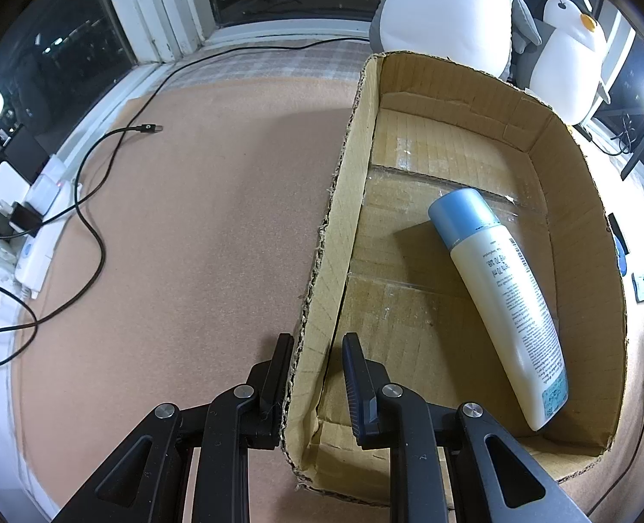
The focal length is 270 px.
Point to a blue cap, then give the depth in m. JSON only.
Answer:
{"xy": [464, 217], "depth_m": 0.126}

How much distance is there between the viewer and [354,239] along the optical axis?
0.152m

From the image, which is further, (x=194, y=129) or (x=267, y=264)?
(x=194, y=129)

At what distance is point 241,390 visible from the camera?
0.076m

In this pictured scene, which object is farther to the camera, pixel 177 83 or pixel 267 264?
pixel 177 83

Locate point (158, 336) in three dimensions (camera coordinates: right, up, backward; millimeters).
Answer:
(-102, -46, -137)

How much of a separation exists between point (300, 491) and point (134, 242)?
20.2 cm

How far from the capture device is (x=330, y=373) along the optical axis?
122 millimetres

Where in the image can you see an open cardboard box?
(338,228)

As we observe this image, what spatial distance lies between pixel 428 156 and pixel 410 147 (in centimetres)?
1.5

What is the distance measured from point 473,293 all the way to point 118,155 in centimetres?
34.2

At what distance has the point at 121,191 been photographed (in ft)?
0.611

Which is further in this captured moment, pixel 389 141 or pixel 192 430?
pixel 389 141

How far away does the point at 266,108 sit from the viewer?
213mm

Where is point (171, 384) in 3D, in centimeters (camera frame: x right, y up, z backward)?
(-8.9, -7.2, -12.5)

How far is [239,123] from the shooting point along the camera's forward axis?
0.207m

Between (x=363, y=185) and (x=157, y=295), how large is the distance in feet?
0.494

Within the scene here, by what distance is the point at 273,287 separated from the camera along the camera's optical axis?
0.147m

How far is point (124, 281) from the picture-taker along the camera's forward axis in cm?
15.2
